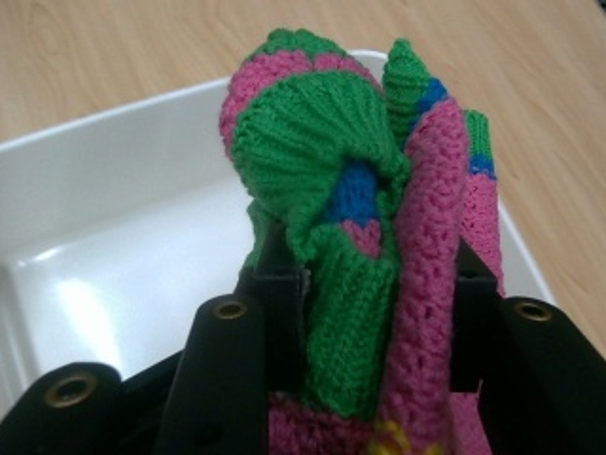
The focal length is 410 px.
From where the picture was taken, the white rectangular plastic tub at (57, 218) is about 23.3 cm away.
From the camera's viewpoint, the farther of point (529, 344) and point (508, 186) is point (508, 186).
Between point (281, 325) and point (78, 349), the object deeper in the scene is point (78, 349).
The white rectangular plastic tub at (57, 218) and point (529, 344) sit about 24.4 cm from each other.
